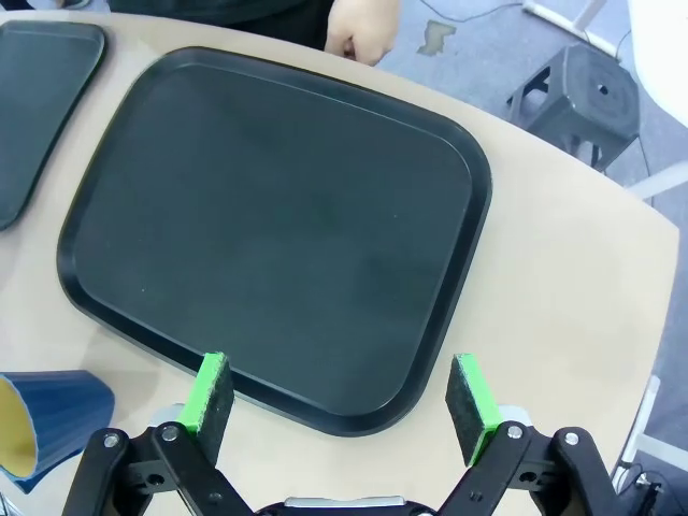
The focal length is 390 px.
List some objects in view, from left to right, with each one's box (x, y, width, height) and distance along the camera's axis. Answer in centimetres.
blue cup: [0, 371, 114, 122], 19.6 cm
black tray: [58, 48, 433, 387], 30.4 cm
gray plastic stool: [507, 44, 133, 126], 81.3 cm

